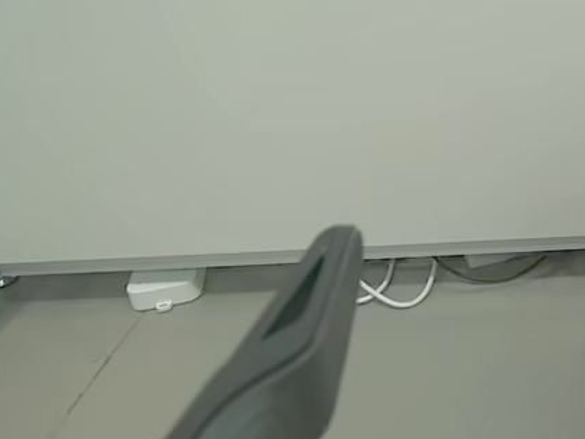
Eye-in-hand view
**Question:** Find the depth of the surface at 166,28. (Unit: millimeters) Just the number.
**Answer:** 780

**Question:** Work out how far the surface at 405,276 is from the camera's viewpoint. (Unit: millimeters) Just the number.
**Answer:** 922

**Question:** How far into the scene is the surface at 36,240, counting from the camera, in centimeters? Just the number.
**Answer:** 100.2

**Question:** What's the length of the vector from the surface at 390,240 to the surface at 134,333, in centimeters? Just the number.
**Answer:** 35.6

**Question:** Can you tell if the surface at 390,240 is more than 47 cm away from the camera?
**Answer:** yes

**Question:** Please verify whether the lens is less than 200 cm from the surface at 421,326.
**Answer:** yes

